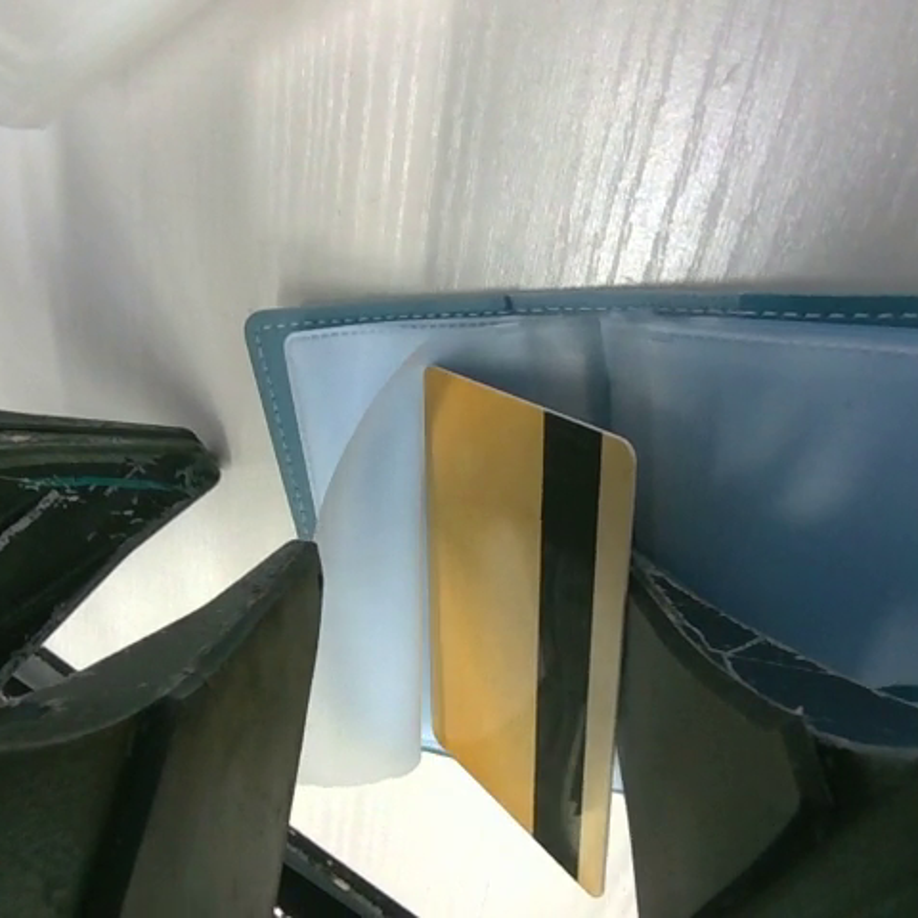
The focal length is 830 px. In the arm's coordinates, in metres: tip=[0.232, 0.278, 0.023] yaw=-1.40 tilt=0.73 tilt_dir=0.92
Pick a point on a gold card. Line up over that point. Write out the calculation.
Gold card: at (526, 473)
Going straight down, the gripper lands at: (455, 554)
Gap right in the image ~ 0.016 m
Gap up in the image ~ 0.021 m
Image right, in the arm's axes = (cos(yaw), sin(yaw)) = (cos(-1.40), sin(-1.40)) = (0.170, -0.985)
Image up, in the arm's axes = (-sin(yaw), cos(yaw)) = (0.985, 0.170)
Move = gap right * image right + gap up * image up = 0.016 * (0.170, -0.985) + 0.021 * (0.985, 0.170) = (0.023, -0.012) m
New position = tip + move = (0.232, 0.278) + (0.023, -0.012) = (0.255, 0.266) m
Length of the move = sqrt(0.023**2 + (-0.012)**2) = 0.026 m
Lined up to begin with (within 0.02 m)? 0.026 >= 0.02, so no
